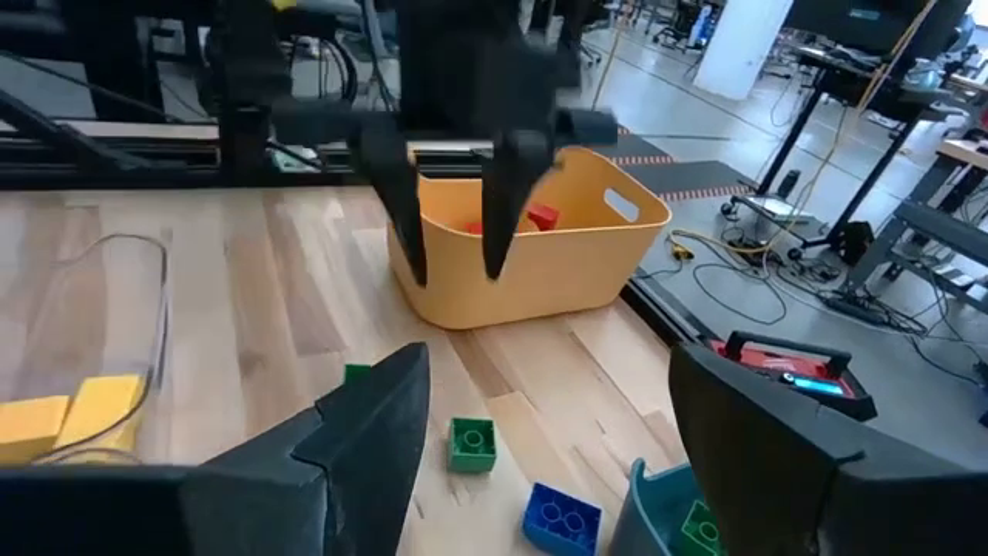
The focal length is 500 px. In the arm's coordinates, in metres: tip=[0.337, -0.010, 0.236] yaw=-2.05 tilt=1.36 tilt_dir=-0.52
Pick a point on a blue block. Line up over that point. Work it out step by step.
Blue block: at (561, 524)
Where the gripper would land: below the image
Offset right in the image: about 0.070 m
Offset up in the image: about 0.099 m
Image right, in the arm's axes = (cos(yaw), sin(yaw)) = (cos(-2.05), sin(-2.05)) = (-0.461, -0.887)
Image up, in the arm's axes = (-sin(yaw), cos(yaw)) = (0.887, -0.461)
Move = offset right * image right + offset up * image up = 0.070 * (-0.461, -0.887) + 0.099 * (0.887, -0.461) = (0.056, -0.108) m
Goal = tip + move = (0.337, -0.010) + (0.056, -0.108) = (0.393, -0.118) m
Length of the move = sqrt(0.056^2 + (-0.108)^2) = 0.122 m
Lined up before the move (within 0.02 m)? 0.122 >= 0.02, so no
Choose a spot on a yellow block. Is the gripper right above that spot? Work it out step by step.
Yellow block: at (33, 417)
Where the gripper would land: below the image
Offset right in the image: about -0.246 m
Offset up in the image: about 0.111 m
Image right, in the arm's axes = (cos(yaw), sin(yaw)) = (cos(-2.05), sin(-2.05)) = (-0.461, -0.887)
Image up, in the arm's axes = (-sin(yaw), cos(yaw)) = (0.887, -0.461)
Move = offset right * image right + offset up * image up = -0.246 * (-0.461, -0.887) + 0.111 * (0.887, -0.461) = (0.212, 0.167) m
Goal = tip + move = (0.337, -0.010) + (0.212, 0.167) = (0.549, 0.157) m
Length of the move = sqrt(0.212^2 + 0.167^2) = 0.270 m
Lined up (within 0.02 m)? 0.270 >= 0.02, so no
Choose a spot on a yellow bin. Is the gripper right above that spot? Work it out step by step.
Yellow bin: at (571, 263)
Where the gripper would land: below the image
Offset right in the image: about 0.082 m
Offset up in the image: about 0.309 m
Image right, in the arm's axes = (cos(yaw), sin(yaw)) = (cos(-2.05), sin(-2.05)) = (-0.461, -0.887)
Image up, in the arm's axes = (-sin(yaw), cos(yaw)) = (0.887, -0.461)
Move = offset right * image right + offset up * image up = 0.082 * (-0.461, -0.887) + 0.309 * (0.887, -0.461) = (0.236, -0.215) m
Goal = tip + move = (0.337, -0.010) + (0.236, -0.215) = (0.573, -0.225) m
Length of the move = sqrt(0.236^2 + (-0.215)^2) = 0.319 m
Lined up (within 0.02 m)? 0.319 >= 0.02, so no
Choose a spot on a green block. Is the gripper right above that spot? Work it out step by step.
Green block: at (471, 431)
Where the gripper would land: below the image
Offset right in the image: about 0.008 m
Offset up in the image: about 0.158 m
Image right, in the arm's axes = (cos(yaw), sin(yaw)) = (cos(-2.05), sin(-2.05)) = (-0.461, -0.887)
Image up, in the arm's axes = (-sin(yaw), cos(yaw)) = (0.887, -0.461)
Move = offset right * image right + offset up * image up = 0.008 * (-0.461, -0.887) + 0.158 * (0.887, -0.461) = (0.136, -0.080) m
Goal = tip + move = (0.337, -0.010) + (0.136, -0.080) = (0.473, -0.090) m
Length of the move = sqrt(0.136^2 + (-0.080)^2) = 0.158 m
Lined up (within 0.02 m)? 0.158 >= 0.02, so no
